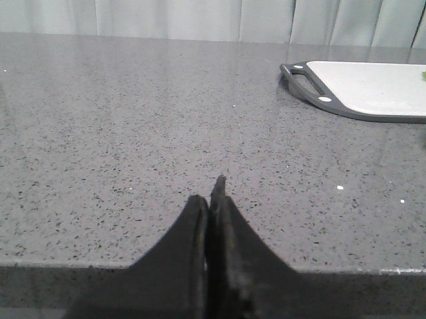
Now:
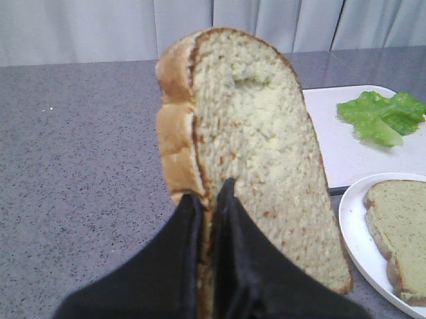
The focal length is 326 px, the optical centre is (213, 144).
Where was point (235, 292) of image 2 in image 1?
on the gripper
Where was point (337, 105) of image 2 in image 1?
[423, 73]
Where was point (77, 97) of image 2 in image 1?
[168, 56]
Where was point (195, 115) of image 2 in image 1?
out of view
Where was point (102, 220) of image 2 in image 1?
[190, 114]
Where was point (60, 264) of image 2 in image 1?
[154, 131]
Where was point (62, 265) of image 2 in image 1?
[156, 131]
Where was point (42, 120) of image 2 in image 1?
[139, 65]
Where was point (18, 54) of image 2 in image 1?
[122, 29]
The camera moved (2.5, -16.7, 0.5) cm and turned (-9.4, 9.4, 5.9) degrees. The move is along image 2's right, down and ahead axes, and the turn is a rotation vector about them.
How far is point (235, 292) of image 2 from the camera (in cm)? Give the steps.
Same point in image 1: it moves with the camera, so can't triangulate
Depth by eye ≈ 7.4 cm
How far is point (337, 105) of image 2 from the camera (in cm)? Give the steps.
Same point in image 1: (423, 73)
Lens distortion: small
Without the rotation = (423, 73) rotated by (9.4, -9.4, -5.9) degrees = (352, 5)
Disparity in y = 5 - 105 = -100 px
Pixels from centre = 5 - 144 = -139 px
Depth = (focal length × move down - pixels from centre × move ahead) / disparity = (326 × (-16.7) - (-139) × 0.5) / (-100) = (-5444.2 - (-69.5)) / (-100) = -5374.7 / (-100) = 53.7 cm
